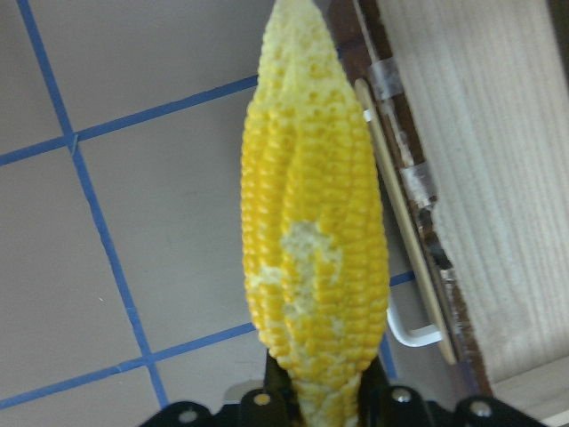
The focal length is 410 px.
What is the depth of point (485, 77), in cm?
30.4
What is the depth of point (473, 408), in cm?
10.6
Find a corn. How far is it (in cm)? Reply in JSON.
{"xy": [311, 205], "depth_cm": 11.5}
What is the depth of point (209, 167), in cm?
42.1
